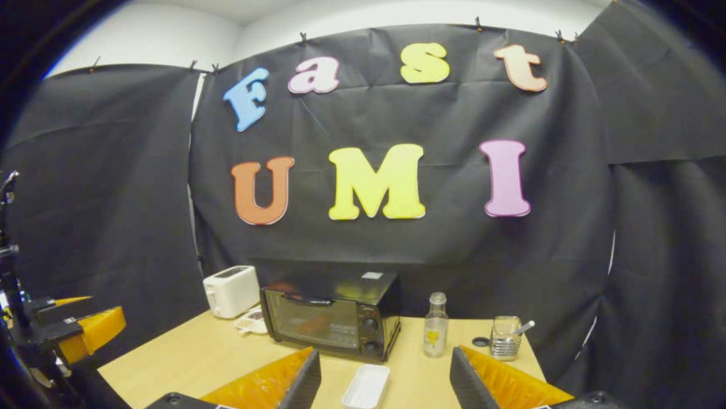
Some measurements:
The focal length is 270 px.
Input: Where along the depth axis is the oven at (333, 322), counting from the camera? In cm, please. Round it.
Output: 56cm
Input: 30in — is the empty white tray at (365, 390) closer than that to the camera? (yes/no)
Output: Yes
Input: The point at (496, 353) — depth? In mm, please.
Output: 479mm
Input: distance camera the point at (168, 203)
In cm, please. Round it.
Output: 86cm
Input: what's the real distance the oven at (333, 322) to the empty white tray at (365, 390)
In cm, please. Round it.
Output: 20cm
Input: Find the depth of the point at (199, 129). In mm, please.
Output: 982mm
